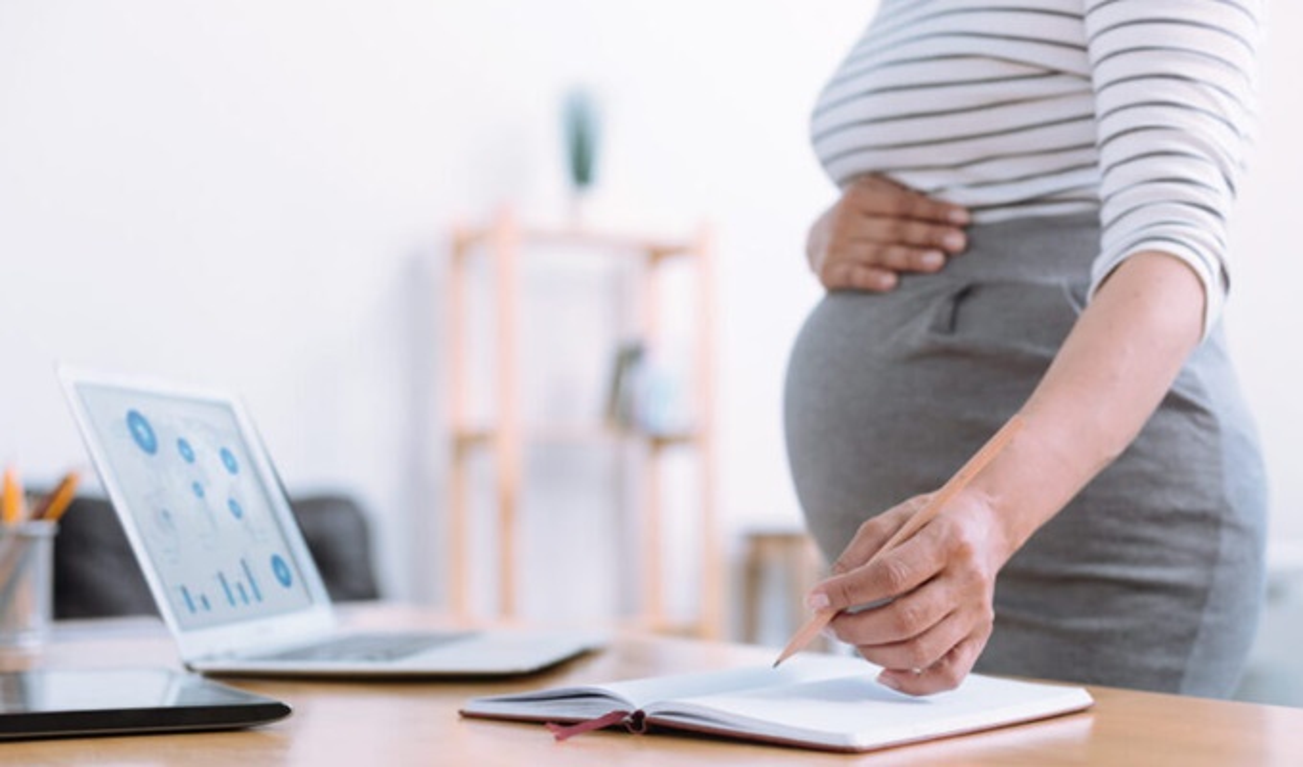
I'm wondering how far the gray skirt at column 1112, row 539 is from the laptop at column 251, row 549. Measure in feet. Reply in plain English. Straight-line distance, the laptop at column 251, row 549 to the gray skirt at column 1112, row 539: 2 ft.
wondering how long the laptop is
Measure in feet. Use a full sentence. The true length of the laptop, not its pixel size, is 1 ft.
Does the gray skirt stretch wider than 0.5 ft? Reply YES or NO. YES.
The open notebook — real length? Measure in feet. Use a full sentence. Measured end to end, the open notebook is approximately 1 ft.
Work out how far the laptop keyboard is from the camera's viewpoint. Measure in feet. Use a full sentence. The photo places the laptop keyboard at a depth of 5 ft.
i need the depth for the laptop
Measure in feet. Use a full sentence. The distance from the camera to the laptop is 5 ft.
